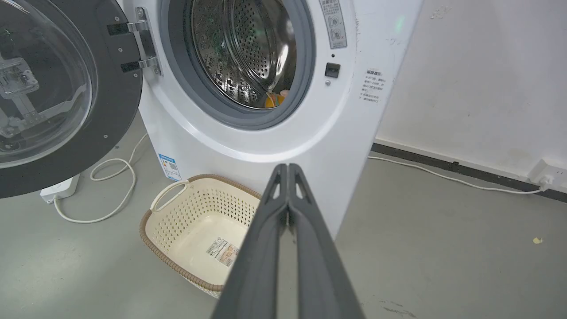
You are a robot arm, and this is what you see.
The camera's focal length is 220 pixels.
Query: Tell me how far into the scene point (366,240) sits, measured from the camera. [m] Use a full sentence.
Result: Seen from the camera, point (366,240) lies at a depth of 0.649 m.
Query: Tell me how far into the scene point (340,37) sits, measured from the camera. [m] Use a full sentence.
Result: Seen from the camera, point (340,37) lies at a depth of 0.323 m.
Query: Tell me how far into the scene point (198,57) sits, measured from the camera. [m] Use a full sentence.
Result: Seen from the camera, point (198,57) lies at a depth of 0.530 m.
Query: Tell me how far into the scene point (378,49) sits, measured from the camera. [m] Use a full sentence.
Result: Seen from the camera, point (378,49) lies at a depth of 0.297 m.
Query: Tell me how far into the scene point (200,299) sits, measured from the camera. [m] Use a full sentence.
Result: Seen from the camera, point (200,299) lies at a depth of 0.507 m.
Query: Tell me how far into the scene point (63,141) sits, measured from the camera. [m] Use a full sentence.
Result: Seen from the camera, point (63,141) lies at a depth of 0.358 m.
